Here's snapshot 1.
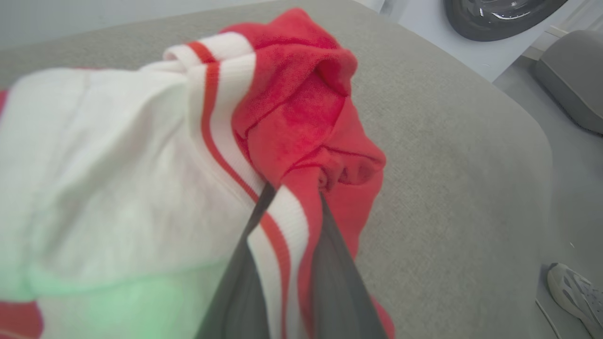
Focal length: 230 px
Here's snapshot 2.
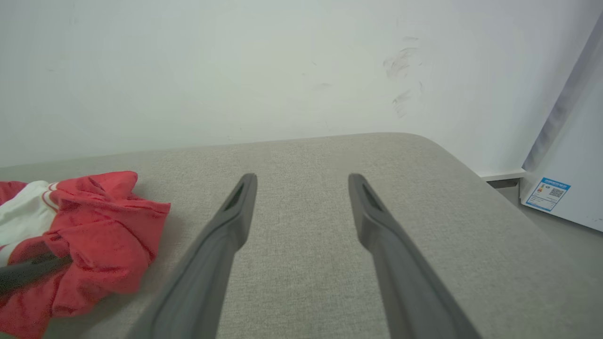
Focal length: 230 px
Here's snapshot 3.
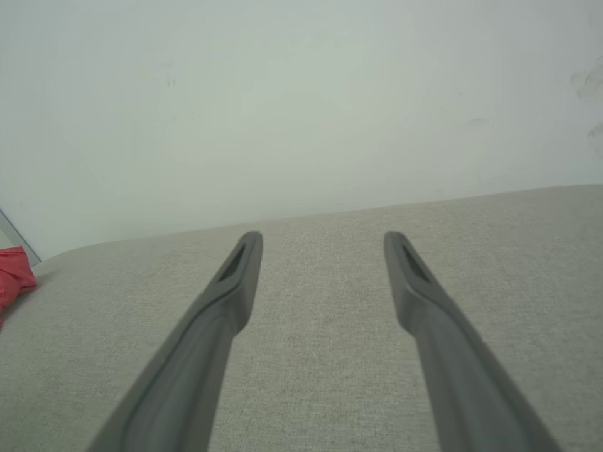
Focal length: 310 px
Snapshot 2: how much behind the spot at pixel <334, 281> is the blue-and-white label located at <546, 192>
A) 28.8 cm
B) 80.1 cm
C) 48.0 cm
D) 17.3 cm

C

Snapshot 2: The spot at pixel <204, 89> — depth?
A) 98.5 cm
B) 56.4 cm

B

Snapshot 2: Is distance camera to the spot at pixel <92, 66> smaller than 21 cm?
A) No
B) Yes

A

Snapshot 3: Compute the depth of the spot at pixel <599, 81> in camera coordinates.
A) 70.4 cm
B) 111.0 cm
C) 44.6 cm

C

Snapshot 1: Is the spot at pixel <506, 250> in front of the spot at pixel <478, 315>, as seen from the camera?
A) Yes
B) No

B

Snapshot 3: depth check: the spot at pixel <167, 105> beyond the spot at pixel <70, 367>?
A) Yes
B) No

A

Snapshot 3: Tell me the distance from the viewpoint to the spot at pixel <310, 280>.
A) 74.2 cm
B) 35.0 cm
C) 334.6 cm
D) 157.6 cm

B

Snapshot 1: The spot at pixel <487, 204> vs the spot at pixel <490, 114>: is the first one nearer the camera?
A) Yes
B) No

A

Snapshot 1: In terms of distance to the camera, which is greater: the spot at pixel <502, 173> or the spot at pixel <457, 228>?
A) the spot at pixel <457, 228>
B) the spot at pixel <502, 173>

B

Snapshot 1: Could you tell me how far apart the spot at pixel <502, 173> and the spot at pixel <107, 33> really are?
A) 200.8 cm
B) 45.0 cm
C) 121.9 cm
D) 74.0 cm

B

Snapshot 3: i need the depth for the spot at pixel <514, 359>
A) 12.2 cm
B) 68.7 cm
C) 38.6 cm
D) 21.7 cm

D

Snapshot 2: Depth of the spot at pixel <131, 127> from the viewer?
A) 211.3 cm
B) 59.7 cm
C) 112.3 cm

B

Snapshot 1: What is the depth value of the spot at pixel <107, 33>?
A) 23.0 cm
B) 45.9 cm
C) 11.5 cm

A

